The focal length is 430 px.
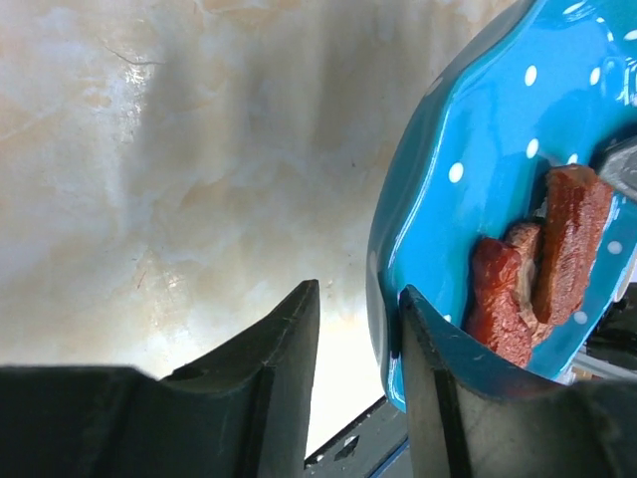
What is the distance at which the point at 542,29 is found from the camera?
0.14 metres

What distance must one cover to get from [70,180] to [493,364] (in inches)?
5.21

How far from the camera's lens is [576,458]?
0.03 metres

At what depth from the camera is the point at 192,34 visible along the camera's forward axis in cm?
15.3

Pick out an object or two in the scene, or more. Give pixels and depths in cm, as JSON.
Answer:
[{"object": "food", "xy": [564, 249], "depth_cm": 17.0}, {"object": "plate", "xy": [525, 110], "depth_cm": 15.7}]

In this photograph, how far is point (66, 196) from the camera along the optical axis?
0.14m

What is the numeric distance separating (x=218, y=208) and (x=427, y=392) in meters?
0.12

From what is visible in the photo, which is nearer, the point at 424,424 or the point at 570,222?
the point at 424,424

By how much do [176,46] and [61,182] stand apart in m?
0.06

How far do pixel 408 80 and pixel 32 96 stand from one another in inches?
7.16

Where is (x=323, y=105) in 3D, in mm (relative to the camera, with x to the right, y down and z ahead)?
(3, -63, 203)

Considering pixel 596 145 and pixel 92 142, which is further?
pixel 596 145

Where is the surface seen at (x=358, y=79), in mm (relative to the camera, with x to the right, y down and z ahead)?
(20, -80, 215)

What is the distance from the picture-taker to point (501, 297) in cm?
16.9

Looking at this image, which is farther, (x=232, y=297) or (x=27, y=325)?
(x=232, y=297)

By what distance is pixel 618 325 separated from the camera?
41.7 cm

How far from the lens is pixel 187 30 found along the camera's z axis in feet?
0.50

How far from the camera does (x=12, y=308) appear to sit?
0.14m
